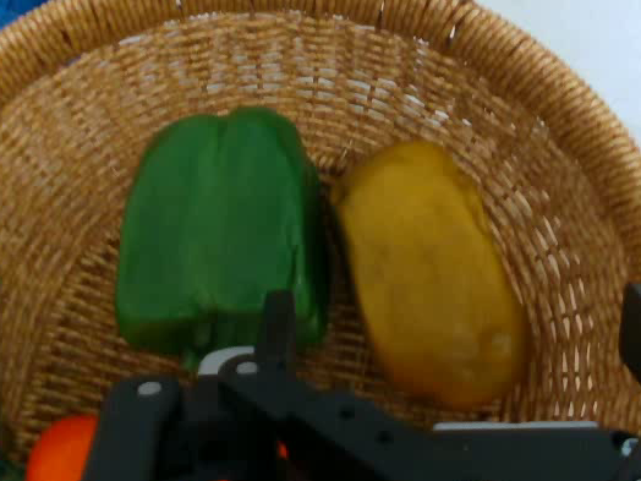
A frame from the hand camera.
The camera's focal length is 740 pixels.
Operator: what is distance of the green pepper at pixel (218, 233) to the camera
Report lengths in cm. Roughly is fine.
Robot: 23cm
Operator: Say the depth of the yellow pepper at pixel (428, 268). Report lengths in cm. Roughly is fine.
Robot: 23cm
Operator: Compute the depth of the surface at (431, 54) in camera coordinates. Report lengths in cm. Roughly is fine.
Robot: 26cm
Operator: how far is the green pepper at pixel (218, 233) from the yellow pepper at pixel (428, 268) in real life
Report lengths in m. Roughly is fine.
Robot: 0.07m
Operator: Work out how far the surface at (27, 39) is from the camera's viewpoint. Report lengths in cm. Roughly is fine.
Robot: 25cm
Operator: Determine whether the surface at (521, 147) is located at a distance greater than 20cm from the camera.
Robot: yes
